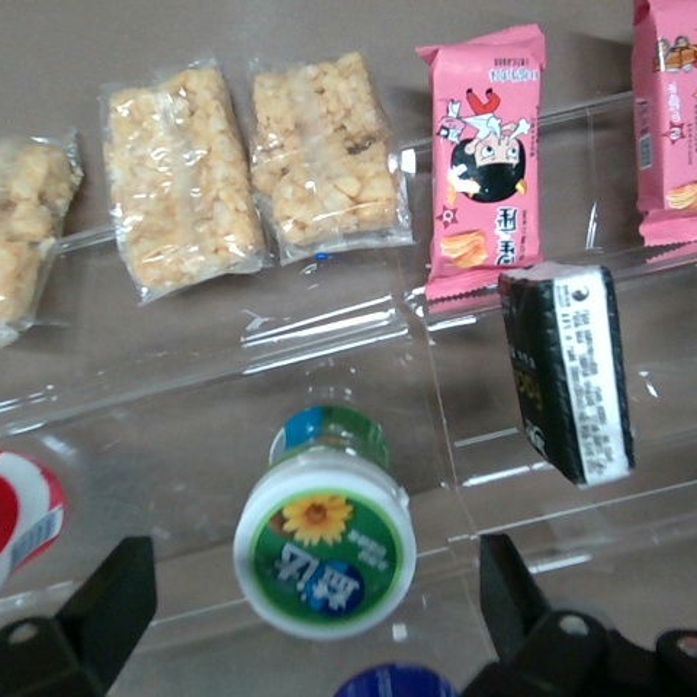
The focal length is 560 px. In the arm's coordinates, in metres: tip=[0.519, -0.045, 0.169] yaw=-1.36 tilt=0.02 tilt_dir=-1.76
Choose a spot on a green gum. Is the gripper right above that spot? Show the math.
Green gum: at (324, 542)
Where the gripper would land: (324, 528)
Gap right in the image ~ 0.000 m
Gap up in the image ~ -0.005 m
Image right, in the arm's axes = (cos(yaw), sin(yaw)) = (cos(-1.36), sin(-1.36)) = (0.209, -0.978)
Image up, in the arm's axes = (-sin(yaw), cos(yaw)) = (0.978, 0.209)
Move = gap right * image right + gap up * image up = 0.000 * (0.209, -0.978) + (-0.005) * (0.978, 0.209) = (-0.005, -0.001) m
Goal = tip + move = (0.519, -0.045) + (-0.005, -0.001) = (0.514, -0.046) m
Length of the move = sqrt((-0.005)**2 + (-0.001)**2) = 0.005 m
Lined up (within 0.02 m)? 0.005 < 0.02, so yes
